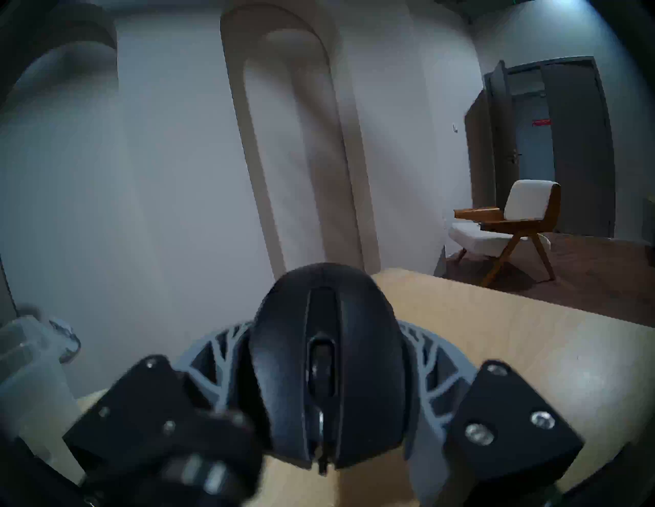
[request] What's the depth of the spot at pixel (394,148) in this frame (metres)? Answer in a sentence.
[reply] The distance from the camera to the spot at pixel (394,148) is 1.76 meters.
[request] Check which of the spot at pixel (287,29) and the spot at pixel (108,176) is farther from the camera. Answer in a sentence.
[reply] As for the spot at pixel (287,29) and the spot at pixel (108,176), the farther away is the spot at pixel (287,29).
[request] How far away does the spot at pixel (149,313) sit from the point where this was shot (metres)? Answer in a sentence.
[reply] From the lens, the spot at pixel (149,313) is about 1.15 meters away.
[request] distance from camera to the spot at pixel (488,161) (metres)? Answer in a sentence.
[reply] From the look of it, the spot at pixel (488,161) is 3.26 meters from the camera.
[request] Please report the distance between the lens and the spot at pixel (449,69). In metres, please. Answer in a sentence.
[reply] The distance from the camera to the spot at pixel (449,69) is 2.58 meters.
[request] What distance separates the spot at pixel (137,348) from the camera (metres)? Answer in a sentence.
[reply] From where the picture was taken, the spot at pixel (137,348) is about 1.13 meters away.
[request] distance between the spot at pixel (137,348) and the spot at pixel (488,161) (metres)? Answer in a sentence.
[reply] A string stretched from the spot at pixel (137,348) to the spot at pixel (488,161) would measure 4.29 meters.
